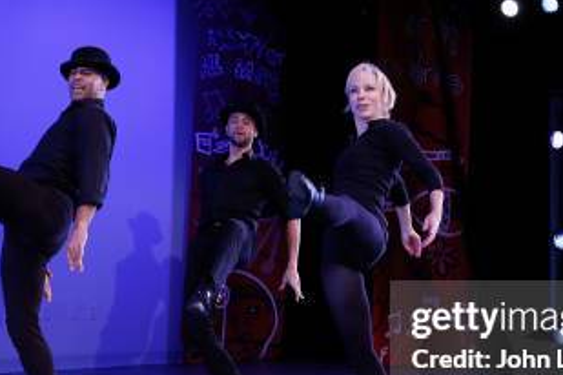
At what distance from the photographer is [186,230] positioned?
34.1 feet

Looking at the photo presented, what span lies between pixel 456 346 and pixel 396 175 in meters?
5.45

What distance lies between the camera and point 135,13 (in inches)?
400

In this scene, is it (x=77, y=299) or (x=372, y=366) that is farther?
(x=77, y=299)

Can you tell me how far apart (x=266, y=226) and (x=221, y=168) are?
13.2ft

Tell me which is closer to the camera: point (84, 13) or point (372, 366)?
point (372, 366)

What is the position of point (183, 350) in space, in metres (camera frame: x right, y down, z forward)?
(-0.86, 1.42, 10.23)

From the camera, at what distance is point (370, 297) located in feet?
33.1

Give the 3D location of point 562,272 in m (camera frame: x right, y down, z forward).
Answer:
(2.65, 0.80, 11.08)

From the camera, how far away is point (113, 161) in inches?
386

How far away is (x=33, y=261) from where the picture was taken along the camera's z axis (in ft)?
15.8

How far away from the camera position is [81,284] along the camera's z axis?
955 centimetres

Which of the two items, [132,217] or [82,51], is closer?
[82,51]

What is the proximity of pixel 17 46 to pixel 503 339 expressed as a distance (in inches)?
188

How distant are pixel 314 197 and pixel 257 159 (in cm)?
240

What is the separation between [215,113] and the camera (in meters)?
10.5

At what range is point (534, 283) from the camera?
10789 mm

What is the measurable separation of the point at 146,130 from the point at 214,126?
2.22ft

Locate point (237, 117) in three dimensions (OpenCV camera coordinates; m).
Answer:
(-0.24, -0.38, 6.37)

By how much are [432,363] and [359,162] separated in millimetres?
5463

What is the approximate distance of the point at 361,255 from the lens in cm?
451
